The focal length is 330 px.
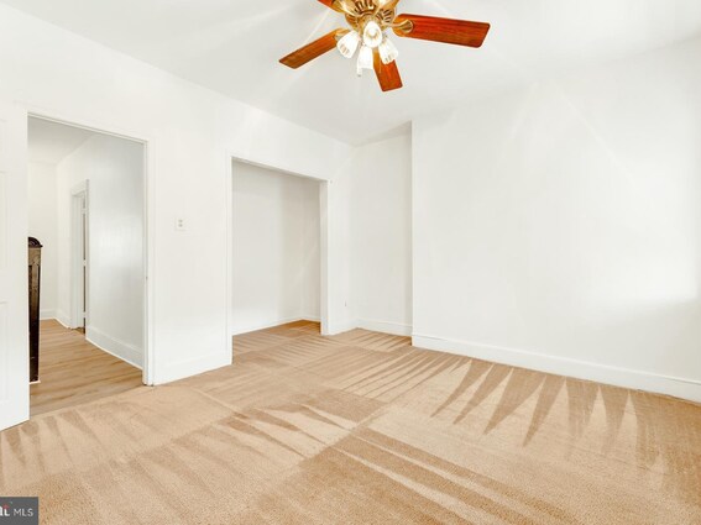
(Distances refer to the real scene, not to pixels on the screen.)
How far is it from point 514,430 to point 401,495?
1.01 metres

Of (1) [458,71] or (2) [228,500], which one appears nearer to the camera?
(2) [228,500]

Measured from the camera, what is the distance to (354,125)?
419 cm

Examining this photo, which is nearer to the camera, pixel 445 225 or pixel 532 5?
pixel 532 5

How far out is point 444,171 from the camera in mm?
3807

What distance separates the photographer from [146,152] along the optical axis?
282 cm

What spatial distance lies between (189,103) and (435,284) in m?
3.14

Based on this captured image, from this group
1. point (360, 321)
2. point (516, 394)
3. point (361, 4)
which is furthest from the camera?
point (360, 321)

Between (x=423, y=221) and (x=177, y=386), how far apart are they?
304cm

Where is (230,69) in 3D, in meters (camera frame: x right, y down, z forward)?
(-1.05, -1.68, 2.90)

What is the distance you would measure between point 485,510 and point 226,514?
44.9 inches

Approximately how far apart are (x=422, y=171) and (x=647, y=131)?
2.00 metres

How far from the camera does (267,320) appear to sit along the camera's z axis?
525 centimetres

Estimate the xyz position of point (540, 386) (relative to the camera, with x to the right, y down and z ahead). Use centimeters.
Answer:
(162, 106, 285)

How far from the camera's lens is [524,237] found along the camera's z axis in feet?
10.9

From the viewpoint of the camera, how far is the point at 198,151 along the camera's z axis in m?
3.15

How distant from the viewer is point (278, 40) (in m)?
2.50

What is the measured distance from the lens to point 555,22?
2321 mm

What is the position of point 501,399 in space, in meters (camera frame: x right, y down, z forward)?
(1.18, 1.07, 2.61)

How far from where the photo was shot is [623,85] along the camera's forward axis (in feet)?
9.23

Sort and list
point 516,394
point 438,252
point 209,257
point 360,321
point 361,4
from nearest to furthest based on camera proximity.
1. point 361,4
2. point 516,394
3. point 209,257
4. point 438,252
5. point 360,321

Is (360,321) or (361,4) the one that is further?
(360,321)

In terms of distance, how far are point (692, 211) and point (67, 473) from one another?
443cm
